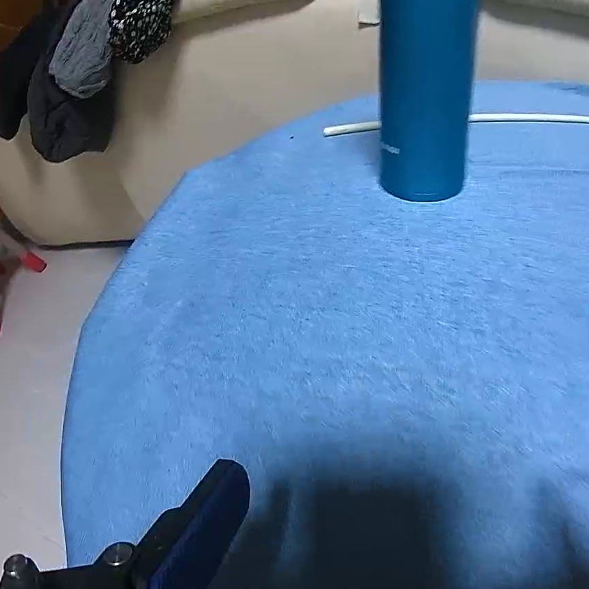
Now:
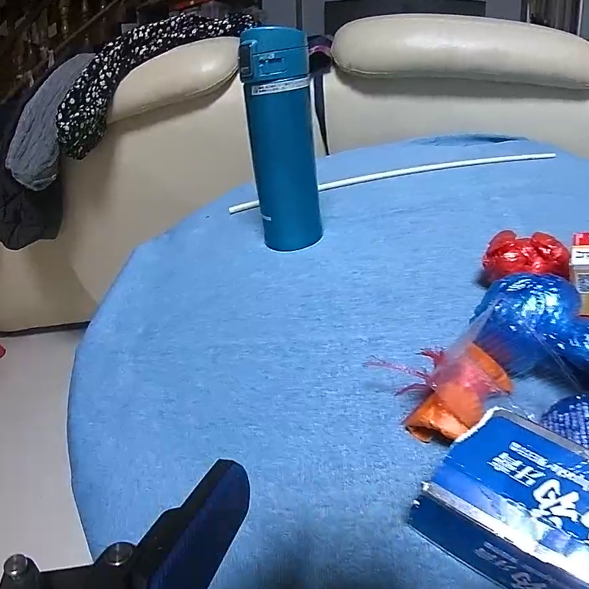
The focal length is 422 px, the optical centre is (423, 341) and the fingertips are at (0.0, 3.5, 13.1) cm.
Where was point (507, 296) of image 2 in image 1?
out of view
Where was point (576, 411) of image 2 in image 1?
out of view
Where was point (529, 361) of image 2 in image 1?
out of view
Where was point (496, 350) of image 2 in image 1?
out of view
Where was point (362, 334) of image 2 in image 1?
[555, 374]
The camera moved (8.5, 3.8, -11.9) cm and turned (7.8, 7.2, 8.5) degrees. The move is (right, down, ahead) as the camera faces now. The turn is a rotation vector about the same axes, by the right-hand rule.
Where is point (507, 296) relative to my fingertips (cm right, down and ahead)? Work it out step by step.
Same point in image 1: out of view, so can't triangulate
Depth: about 25.1 cm
Right of the camera: about 5.1 cm
Down from the camera: about -2.8 cm
From the fingertips = (right, down, depth) - fingertips = (5.1, -2.8, 25.1) - (0.0, 3.5, 13.1) = (5.1, -6.3, 12.0) cm
If I closed now, would that point be between the fingertips? no
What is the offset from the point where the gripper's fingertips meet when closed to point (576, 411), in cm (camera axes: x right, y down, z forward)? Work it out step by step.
Same point in image 1: out of view, so can't triangulate
Depth: about 23.0 cm
Right of the camera: about 8.8 cm
Down from the camera: about 4.0 cm
From the fingertips = (right, down, depth) - fingertips = (8.8, 4.0, 23.0) - (0.0, 3.5, 13.1) = (8.8, 0.5, 9.9) cm
If I closed now, would that point be between the fingertips? no
